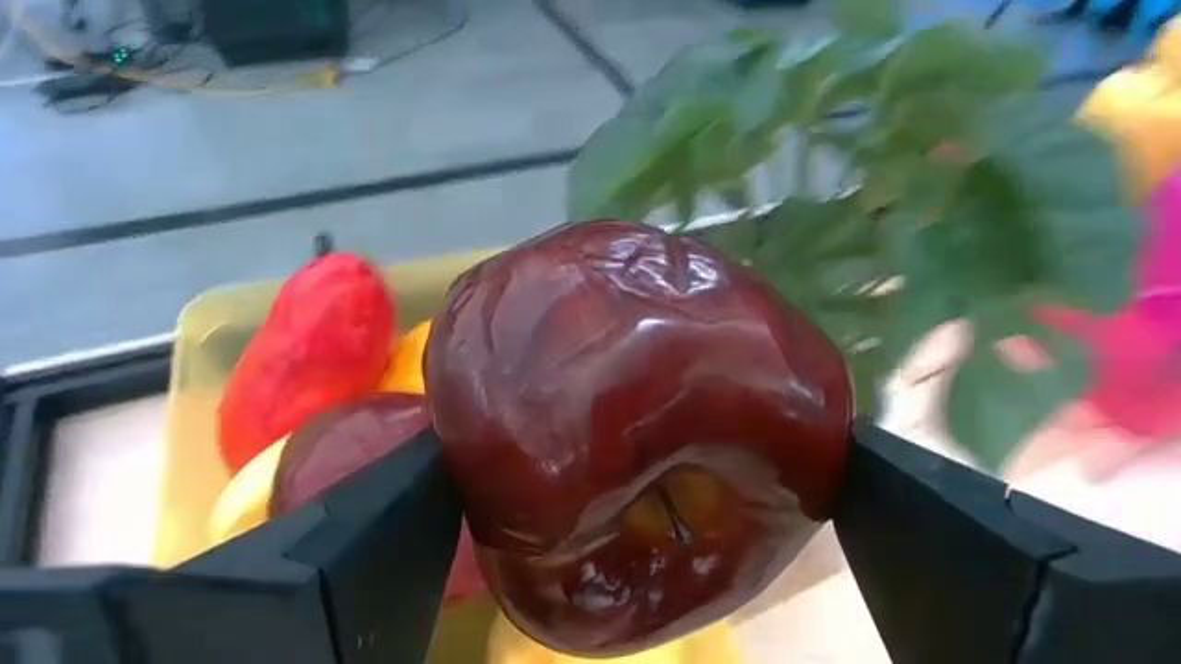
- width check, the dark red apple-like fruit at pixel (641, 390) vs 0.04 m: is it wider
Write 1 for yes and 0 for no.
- 1
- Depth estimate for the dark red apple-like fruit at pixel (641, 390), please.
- 3.2 in
